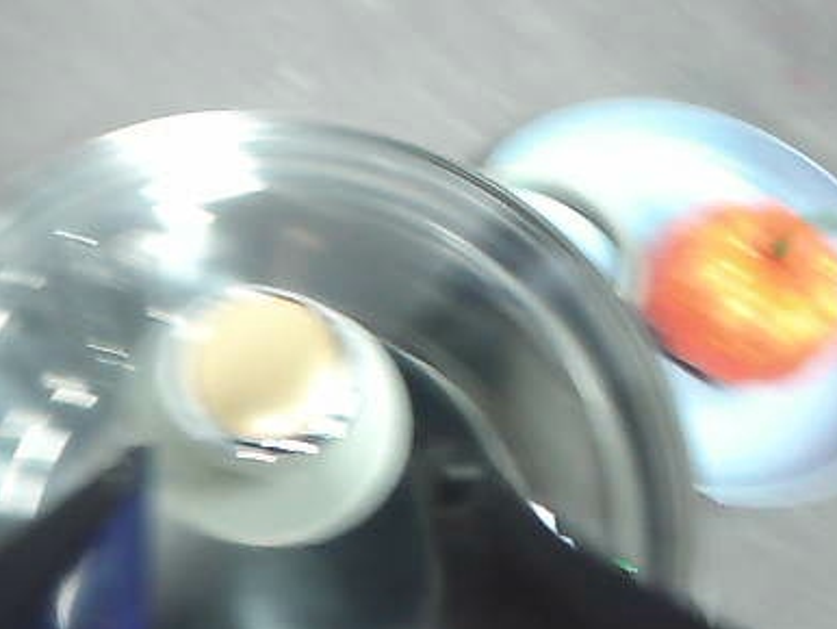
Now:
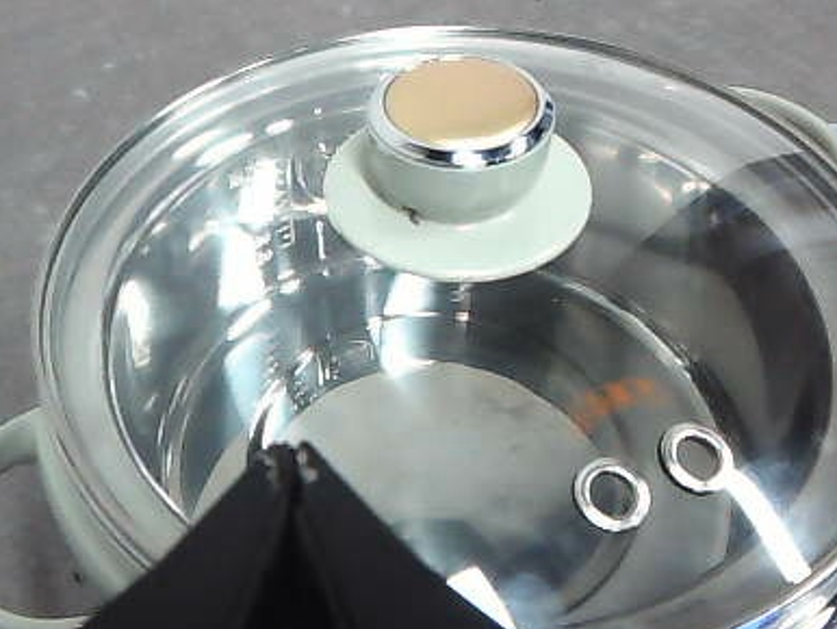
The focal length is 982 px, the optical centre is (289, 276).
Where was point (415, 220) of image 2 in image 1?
[221, 478]
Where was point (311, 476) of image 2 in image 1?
on the gripper
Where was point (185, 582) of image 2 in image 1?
on the gripper
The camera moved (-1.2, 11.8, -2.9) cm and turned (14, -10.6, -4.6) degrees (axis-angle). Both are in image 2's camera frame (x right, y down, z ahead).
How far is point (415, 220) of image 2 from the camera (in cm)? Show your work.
Same point in image 1: (221, 478)
Lens distortion: small
With the camera's turn undone = (221, 478) rotated by (-14, 10.6, 4.6) degrees = (378, 749)
Disparity in y = 749 - 220 = 529 px
Pixels from centre = 749 - 276 = 473 px
Depth = (focal length × move down - pixels from centre × move ahead) / disparity = (982 × 11.8 - 473 × (-2.9)) / 529 = (11587.6 - (-1371.7)) / 529 = 12959.3 / 529 = 24.5 cm
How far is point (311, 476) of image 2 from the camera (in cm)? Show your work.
Same point in image 1: it moves with the camera, so can't triangulate
Estimated depth ≈ 11.6 cm
